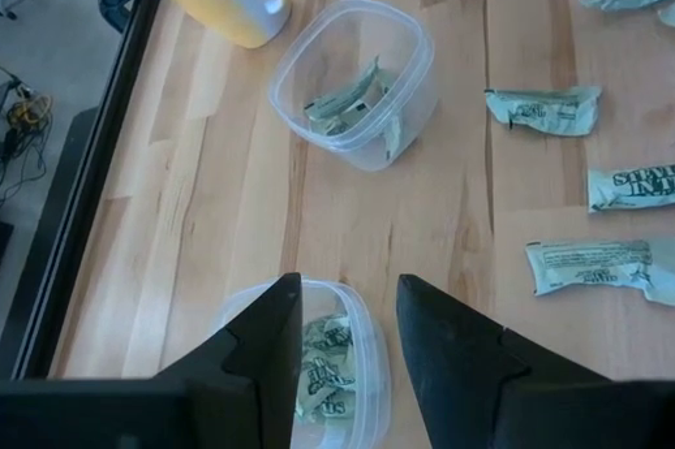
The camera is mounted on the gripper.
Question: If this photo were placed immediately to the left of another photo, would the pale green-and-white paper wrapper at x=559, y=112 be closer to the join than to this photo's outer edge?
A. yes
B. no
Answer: A

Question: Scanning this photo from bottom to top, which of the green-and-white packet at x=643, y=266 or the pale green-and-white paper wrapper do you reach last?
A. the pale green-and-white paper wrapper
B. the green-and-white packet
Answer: A

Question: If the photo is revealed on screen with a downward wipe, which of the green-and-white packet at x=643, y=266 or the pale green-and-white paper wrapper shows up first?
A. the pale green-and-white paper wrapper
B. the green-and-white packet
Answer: A

